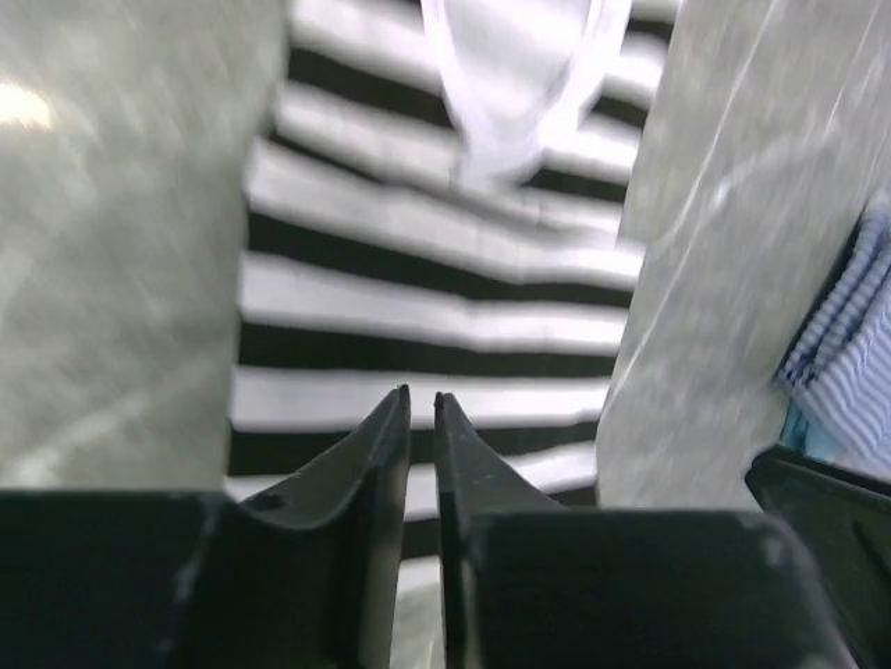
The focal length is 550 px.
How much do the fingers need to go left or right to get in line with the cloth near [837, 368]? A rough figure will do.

31 cm right

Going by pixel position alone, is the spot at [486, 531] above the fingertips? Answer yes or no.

no

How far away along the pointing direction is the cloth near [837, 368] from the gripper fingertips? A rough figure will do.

17 cm

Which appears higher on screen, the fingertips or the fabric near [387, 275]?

the fabric near [387, 275]

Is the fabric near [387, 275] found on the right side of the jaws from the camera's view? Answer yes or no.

no

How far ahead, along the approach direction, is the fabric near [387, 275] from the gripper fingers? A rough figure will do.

9 cm

